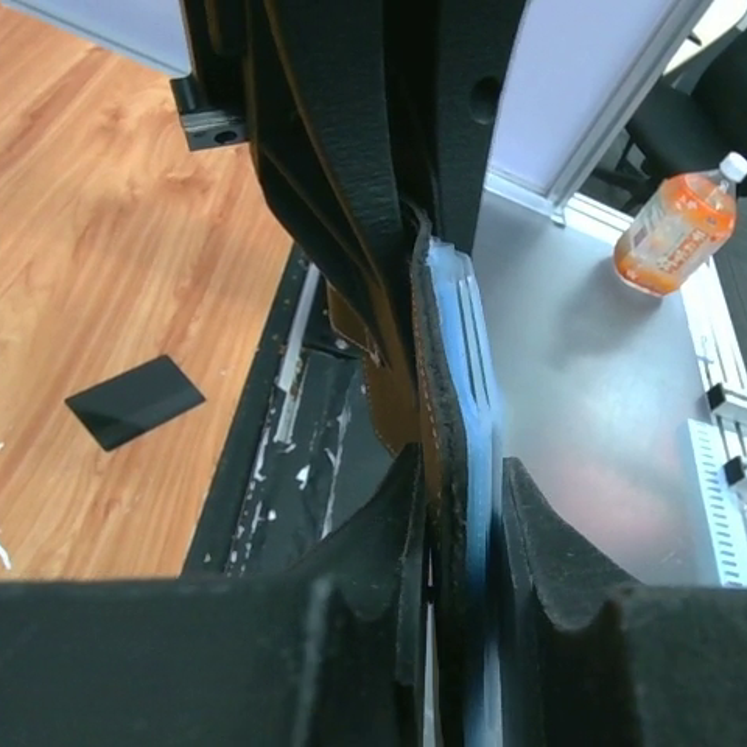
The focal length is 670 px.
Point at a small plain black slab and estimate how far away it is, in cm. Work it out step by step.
Location: (148, 396)
Endpoints: (86, 426), (184, 376)
Span in the image = sqrt((184 - 86)^2 + (426 - 376)^2) = 110 px
True span: about 8.0 cm
Depth = focal length * true span / span in the image = 670 * 8.0 / 110 = 48.7 cm
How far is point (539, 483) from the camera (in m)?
0.64
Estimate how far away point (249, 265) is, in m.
0.64
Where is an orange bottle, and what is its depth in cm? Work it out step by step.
Location: (683, 224)
Endpoints: (632, 285), (741, 157)
Span in the image = sqrt((741 - 632)^2 + (285 - 157)^2) = 168 px
True span: about 20.3 cm
Depth = focal length * true span / span in the image = 670 * 20.3 / 168 = 81.0 cm
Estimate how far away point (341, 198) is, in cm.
14.1
